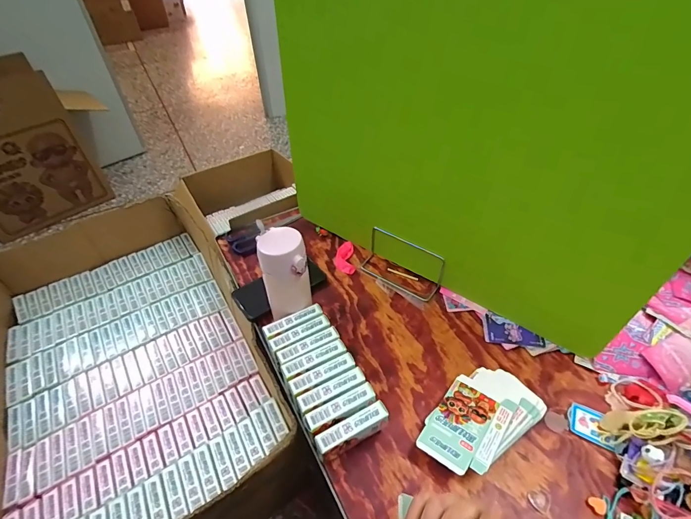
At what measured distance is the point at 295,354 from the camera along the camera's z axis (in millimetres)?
515

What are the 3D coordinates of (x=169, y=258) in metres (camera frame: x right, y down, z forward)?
(-0.450, -0.002, 0.919)

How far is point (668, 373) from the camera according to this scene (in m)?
0.530

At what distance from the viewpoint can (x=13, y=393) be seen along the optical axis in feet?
2.294

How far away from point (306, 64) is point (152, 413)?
677mm

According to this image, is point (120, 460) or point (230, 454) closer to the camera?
point (230, 454)

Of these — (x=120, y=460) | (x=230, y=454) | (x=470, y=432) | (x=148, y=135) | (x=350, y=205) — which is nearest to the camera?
(x=470, y=432)

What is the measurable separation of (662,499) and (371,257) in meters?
0.529

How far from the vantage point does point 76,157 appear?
1654 millimetres

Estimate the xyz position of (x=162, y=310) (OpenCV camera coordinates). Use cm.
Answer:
(-41.5, 11.5, 81.6)

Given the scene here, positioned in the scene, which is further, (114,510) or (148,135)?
(148,135)

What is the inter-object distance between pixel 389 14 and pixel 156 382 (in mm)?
797

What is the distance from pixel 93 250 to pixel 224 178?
0.481 m

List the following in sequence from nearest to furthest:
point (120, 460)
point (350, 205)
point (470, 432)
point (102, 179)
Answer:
1. point (470, 432)
2. point (120, 460)
3. point (350, 205)
4. point (102, 179)

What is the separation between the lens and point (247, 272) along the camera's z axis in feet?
2.346

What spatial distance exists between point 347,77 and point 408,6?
5.81 inches

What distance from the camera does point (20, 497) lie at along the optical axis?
568mm

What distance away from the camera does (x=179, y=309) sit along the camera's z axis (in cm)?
81.5

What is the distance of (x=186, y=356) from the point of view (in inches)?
28.97

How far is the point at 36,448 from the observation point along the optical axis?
0.622 metres

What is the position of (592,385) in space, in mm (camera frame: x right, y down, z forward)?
(370, 188, 539)

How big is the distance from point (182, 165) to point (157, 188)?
0.674 ft

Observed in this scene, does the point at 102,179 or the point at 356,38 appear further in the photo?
the point at 102,179
